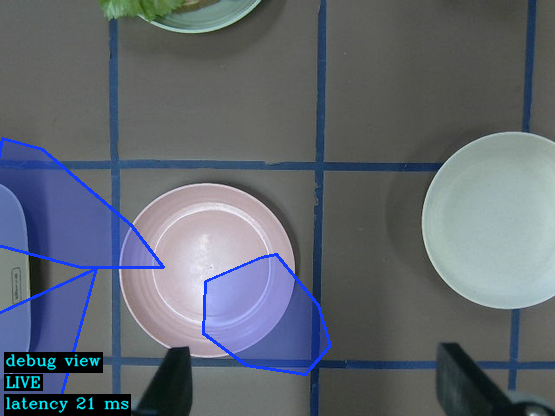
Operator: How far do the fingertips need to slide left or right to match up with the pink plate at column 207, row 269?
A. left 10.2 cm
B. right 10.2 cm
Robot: A
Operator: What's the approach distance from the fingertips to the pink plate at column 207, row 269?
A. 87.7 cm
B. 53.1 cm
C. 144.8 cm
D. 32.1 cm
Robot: D
